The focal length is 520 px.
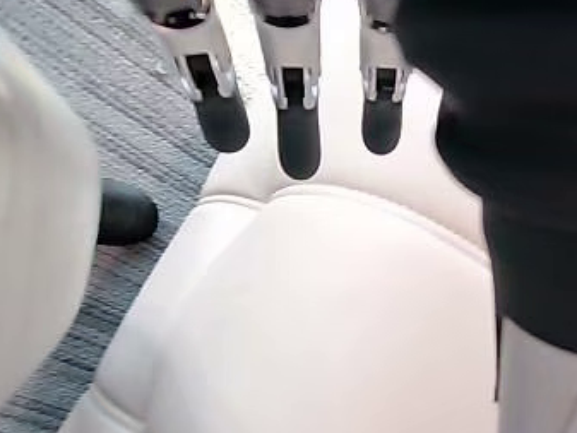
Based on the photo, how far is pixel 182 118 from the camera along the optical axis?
646mm

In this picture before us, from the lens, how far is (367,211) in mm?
304

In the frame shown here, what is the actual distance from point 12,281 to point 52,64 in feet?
1.64

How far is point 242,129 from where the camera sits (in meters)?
0.18

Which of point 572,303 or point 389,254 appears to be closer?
point 572,303

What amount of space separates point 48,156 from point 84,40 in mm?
503

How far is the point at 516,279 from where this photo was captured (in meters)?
0.07

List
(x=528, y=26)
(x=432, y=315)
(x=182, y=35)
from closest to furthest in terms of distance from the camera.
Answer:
(x=528, y=26)
(x=182, y=35)
(x=432, y=315)

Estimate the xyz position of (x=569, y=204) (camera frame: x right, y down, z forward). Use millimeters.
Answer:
(34, -2, 58)

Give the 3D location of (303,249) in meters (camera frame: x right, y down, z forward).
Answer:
(0.010, 0.020, 0.320)

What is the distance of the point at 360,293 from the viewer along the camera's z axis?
0.28m

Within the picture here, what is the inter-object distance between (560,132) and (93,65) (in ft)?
2.03

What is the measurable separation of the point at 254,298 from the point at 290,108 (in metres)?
0.17

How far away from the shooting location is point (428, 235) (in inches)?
11.14

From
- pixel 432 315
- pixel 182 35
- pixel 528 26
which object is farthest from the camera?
pixel 432 315

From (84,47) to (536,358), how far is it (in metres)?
0.62

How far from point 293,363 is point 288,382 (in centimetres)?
1.0

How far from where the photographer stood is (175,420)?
0.31 metres

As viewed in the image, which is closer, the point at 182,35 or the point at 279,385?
the point at 182,35

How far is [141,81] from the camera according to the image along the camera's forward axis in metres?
0.63

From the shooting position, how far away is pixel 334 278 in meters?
0.29

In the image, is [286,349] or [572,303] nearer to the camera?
[572,303]

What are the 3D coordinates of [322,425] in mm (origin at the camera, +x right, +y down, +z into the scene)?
(17, 107, 258)
